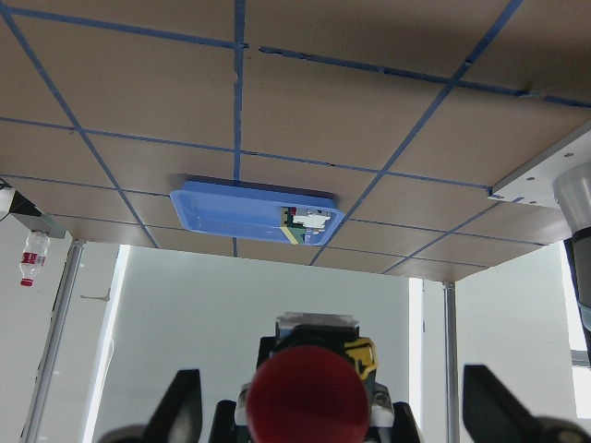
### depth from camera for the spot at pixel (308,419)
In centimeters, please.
12.1 cm

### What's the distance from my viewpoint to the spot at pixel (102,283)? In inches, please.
85.9 in

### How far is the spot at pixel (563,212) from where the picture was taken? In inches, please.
25.4 in

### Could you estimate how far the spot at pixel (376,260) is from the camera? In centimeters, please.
125.1 cm

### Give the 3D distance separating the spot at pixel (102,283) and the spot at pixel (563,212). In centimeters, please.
211.8 cm

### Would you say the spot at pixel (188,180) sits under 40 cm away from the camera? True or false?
False

